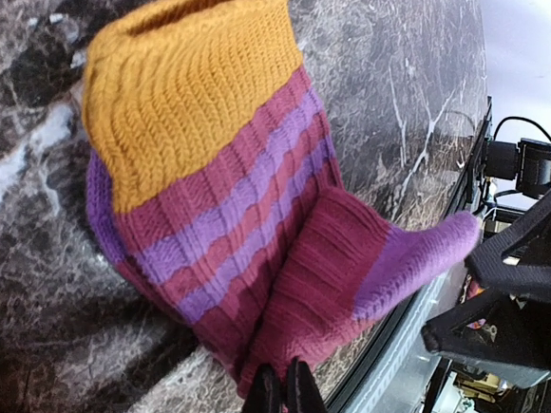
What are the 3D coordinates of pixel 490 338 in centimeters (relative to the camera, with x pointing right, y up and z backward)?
(11.0, -6.8, -13.3)

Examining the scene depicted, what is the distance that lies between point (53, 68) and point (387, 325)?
27.8cm

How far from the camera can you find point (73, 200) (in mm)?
67

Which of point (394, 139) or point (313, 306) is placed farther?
point (394, 139)

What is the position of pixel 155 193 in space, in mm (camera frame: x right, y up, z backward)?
(-26, 3, -66)

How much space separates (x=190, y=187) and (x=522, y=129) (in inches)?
29.94

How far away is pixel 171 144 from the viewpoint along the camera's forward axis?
0.216 feet

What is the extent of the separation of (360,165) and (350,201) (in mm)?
61

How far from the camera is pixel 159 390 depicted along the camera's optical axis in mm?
94

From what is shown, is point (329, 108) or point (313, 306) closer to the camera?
point (313, 306)

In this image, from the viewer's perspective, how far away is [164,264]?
7.1 centimetres

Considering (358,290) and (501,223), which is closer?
(358,290)

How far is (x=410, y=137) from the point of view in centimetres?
21.3

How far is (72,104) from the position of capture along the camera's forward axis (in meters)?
0.062

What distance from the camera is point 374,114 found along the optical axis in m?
0.165

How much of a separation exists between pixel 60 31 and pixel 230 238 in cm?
6.6

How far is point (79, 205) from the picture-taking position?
0.068 m

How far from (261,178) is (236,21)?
0.137 ft

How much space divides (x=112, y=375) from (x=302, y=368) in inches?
2.21

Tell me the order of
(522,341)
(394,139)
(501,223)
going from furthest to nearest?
1. (501,223)
2. (394,139)
3. (522,341)

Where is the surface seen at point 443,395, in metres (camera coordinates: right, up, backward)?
(0.513, -0.582, -0.796)

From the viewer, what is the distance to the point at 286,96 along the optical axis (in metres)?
0.098

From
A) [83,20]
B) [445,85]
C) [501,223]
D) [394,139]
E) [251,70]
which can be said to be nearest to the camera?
[83,20]
